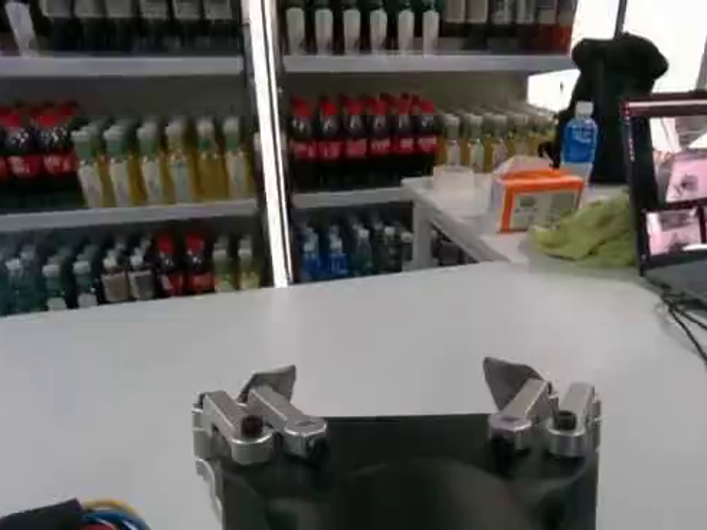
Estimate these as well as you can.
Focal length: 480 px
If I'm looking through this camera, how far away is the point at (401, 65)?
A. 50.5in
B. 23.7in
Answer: A
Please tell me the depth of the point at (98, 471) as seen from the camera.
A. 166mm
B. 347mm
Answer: B
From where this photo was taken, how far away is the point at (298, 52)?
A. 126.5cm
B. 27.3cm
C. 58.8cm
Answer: A
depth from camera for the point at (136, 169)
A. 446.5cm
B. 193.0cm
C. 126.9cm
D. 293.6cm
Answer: C
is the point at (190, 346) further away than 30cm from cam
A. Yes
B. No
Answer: A
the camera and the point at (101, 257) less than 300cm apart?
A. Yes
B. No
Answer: A
